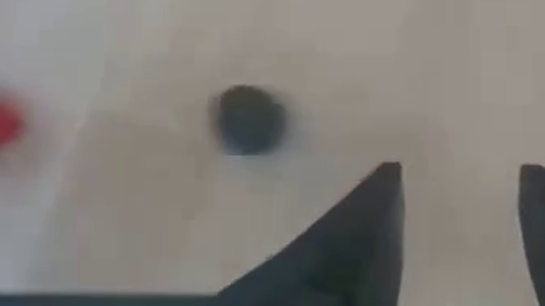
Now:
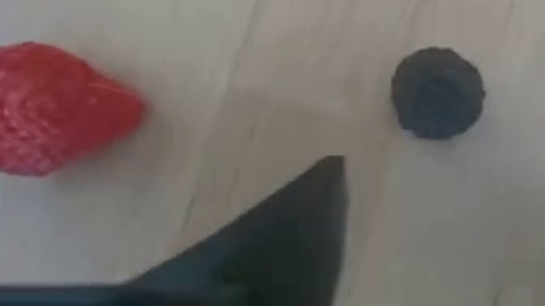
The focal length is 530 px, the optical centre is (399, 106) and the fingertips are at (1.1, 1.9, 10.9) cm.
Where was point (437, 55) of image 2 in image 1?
[241, 93]
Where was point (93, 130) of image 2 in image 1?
out of view
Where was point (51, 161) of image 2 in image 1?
out of view
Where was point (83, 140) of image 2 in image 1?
out of view
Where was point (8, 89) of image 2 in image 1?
out of view
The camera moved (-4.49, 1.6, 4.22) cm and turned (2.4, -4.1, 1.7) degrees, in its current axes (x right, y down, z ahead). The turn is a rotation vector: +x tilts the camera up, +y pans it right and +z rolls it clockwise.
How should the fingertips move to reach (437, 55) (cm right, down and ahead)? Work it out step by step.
In image 1: (241, 93)
Lens distortion: small
Without the rotation = (241, 93) rotated by (-2.4, 4.1, -1.7) degrees = (282, 119)
Disparity in x = 282 - 437 = -155 px
Pixels from centre = 282 - 399 = -117 px
Depth = (focal length * move right - pixels from centre * move ahead) / disparity = (530 * (-4.49) - (-117) * 4.22) / (-155) = (-2379.7 - (-493.74)) / (-155) = -1885.96 / (-155) = 12.2 cm
Right of the camera = (x - centre x) * depth / focal length = (437 - 399) * 12.2 / 530 = 0.9 cm
Down from the camera = (y - centre y) * depth / focal length = (55 - 106) * 12.2 / 530 = -1.2 cm
From the fingertips = (right, down, depth) - fingertips = (0.9, -1.2, 12.2) - (1.1, 1.9, 10.9) = (-0.2, -3.1, 1.3) cm
Is that point where the fingertips would close? no
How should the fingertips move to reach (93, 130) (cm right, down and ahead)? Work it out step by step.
In image 1: out of view, so can't triangulate
Estimated depth: about 12.2 cm
Right of the camera = (x - centre x) * depth / focal length = (93 - 399) * 12.2 / 530 = -7.0 cm
Down from the camera = (y - centre y) * depth / focal length = (130 - 106) * 12.2 / 530 = 0.6 cm
From the fingertips = (right, down, depth) - fingertips = (-7.0, 0.6, 12.2) - (1.1, 1.9, 10.9) = (-8.1, -1.3, 1.3) cm
Is that point where the fingertips would close? no
